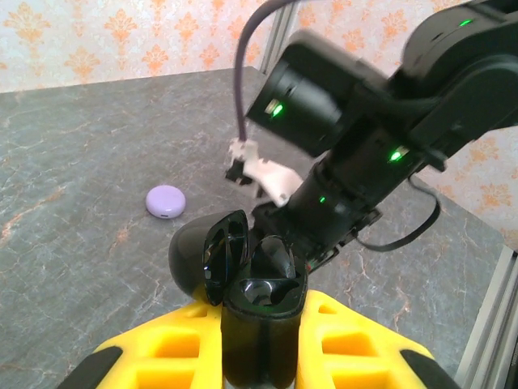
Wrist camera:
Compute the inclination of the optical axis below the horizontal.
40°
